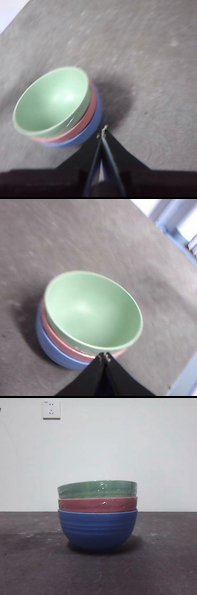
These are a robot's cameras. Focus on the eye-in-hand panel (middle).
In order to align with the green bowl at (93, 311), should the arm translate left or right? Left, that's it.
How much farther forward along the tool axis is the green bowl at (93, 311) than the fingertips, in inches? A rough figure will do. About 11in, forward only.
